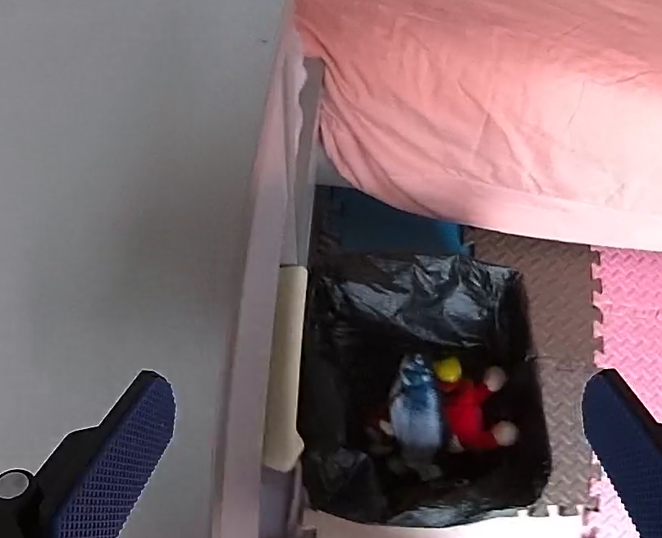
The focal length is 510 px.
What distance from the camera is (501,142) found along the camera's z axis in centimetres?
68.6

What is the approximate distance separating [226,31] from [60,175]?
9.0 centimetres

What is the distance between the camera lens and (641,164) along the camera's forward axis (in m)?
0.689

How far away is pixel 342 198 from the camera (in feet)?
3.303

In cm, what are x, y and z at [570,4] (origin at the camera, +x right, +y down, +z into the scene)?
(35.2, -39.8, 62.4)

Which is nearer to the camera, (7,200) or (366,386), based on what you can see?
(7,200)

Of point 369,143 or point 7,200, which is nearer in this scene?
point 7,200

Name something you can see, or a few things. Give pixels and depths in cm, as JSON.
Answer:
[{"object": "white desk", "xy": [9, 216], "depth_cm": 16.0}, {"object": "black-lined trash bin", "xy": [426, 290], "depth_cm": 74.3}, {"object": "pink bed", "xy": [542, 52], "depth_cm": 59.0}]

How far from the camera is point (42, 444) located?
0.134 meters

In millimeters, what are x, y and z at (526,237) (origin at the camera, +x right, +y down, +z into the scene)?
(397, -63, 981)

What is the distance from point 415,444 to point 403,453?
1.15 inches

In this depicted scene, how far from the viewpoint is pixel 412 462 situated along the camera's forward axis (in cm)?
74.6

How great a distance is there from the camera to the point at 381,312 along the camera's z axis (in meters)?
0.755

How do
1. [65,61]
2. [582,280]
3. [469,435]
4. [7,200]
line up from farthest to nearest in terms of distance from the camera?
[582,280]
[469,435]
[65,61]
[7,200]

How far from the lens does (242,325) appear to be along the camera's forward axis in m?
0.163

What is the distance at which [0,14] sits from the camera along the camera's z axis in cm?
19.9

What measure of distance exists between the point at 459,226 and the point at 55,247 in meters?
0.907

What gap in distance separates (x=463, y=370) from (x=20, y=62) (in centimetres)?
74.7
